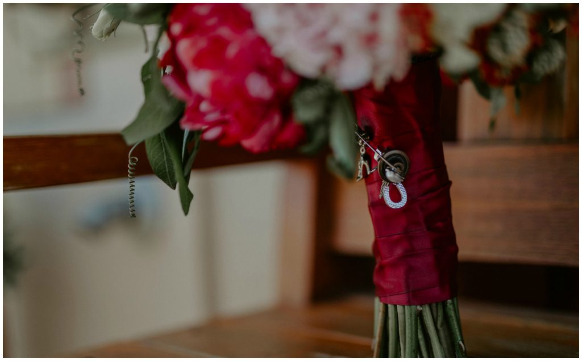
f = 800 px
> Please tell me whether the spot at pixel (528,242) or the metal pin is farther from the camera.
the spot at pixel (528,242)
> Camera-to-burgundy ribbon wrap range?
46.6 centimetres
> Estimate the distance that separates the metal pin at (379,154) and the burgundy ribbon wrap at (425,185).
3.5 centimetres
> depth of the spot at pixel (532,9)
43.0 centimetres
> How far away does the spot at pixel (238,7) sit from the point where this was shot?
41.8 centimetres
> Depth of the spot at pixel (422,268) from the viewer?
47.1 centimetres
> Compute the norm of the vector from the spot at pixel (528,242) to the spot at pixel (422,268).
21.1 centimetres
